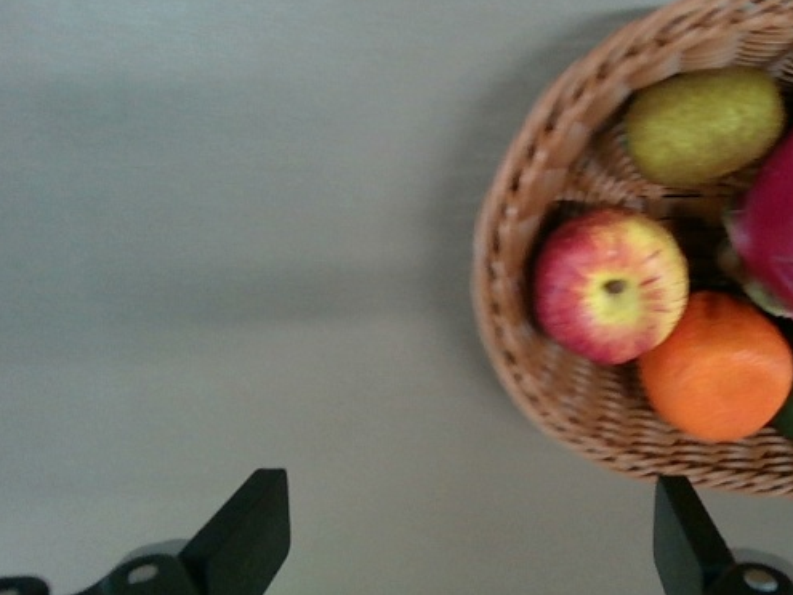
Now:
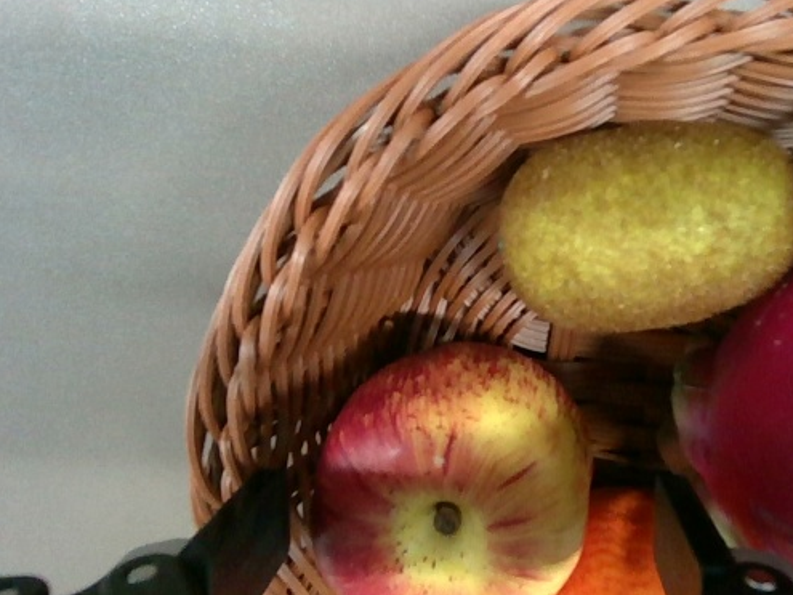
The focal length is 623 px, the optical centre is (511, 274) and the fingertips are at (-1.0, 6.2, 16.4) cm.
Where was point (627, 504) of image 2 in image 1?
[702, 293]
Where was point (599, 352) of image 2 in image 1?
[676, 213]
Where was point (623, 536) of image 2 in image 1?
[704, 307]
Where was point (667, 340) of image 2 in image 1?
[717, 195]
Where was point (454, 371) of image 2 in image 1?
[608, 213]
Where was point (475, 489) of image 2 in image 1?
[631, 266]
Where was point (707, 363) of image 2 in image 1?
[741, 197]
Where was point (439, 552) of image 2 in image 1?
[613, 304]
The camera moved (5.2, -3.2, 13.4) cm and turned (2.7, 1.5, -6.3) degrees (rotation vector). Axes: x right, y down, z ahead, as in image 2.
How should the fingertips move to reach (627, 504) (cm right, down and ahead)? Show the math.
In image 1: (702, 293)
Lens distortion: small
Corrected for the turn = (702, 293) rotated by (-2.7, -1.5, 6.3) degrees = (680, 342)
Shift in y = 342 - 504 = -162 px
Pixels from centre = 342 - 274 = 68 px
Depth = (focal length · move down - pixels from centre · move ahead) / shift = (623 · (-3.2) - 68 · 13.4) / (-162) = (-1993.6 - 911.2) / (-162) = -2904.8 / (-162) = 17.9 cm
Right of the camera = (x - centre x) · depth / focal length = (627 - 511) · 17.9 / 623 = 3.3 cm
Down from the camera = (y - centre y) · depth / focal length = (504 - 274) · 17.9 / 623 = 6.6 cm
From the fingertips = (right, down, depth) - fingertips = (3.3, 6.6, 17.9) - (-1.0, 6.2, 16.4) = (4.3, 0.4, 1.5) cm
If I closed now, would that point be between the fingertips? maybe
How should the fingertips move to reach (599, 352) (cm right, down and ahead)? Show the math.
In image 1: (676, 213)
Lens distortion: small
Corrected for the turn = (676, 213) rotated by (-2.7, -1.5, 6.3) degrees = (662, 260)
Shift in y = 260 - 352 = -92 px
Pixels from centre = 260 - 274 = -14 px
Depth = (focal length · move down - pixels from centre · move ahead) / shift = (623 · (-3.2) - (-14) · 13.4) / (-92) = (-1993.6 - (-187.6)) / (-92) = -1806 / (-92) = 19.6 cm
Right of the camera = (x - centre x) · depth / focal length = (599 - 511) · 19.6 / 623 = 2.8 cm
Down from the camera = (y - centre y) · depth / focal length = (352 - 274) · 19.6 / 623 = 2.5 cm
From the fingertips = (right, down, depth) - fingertips = (2.8, 2.5, 19.6) - (-1.0, 6.2, 16.4) = (3.8, -3.7, 3.2) cm
If I closed now, would that point be between the fingertips? no
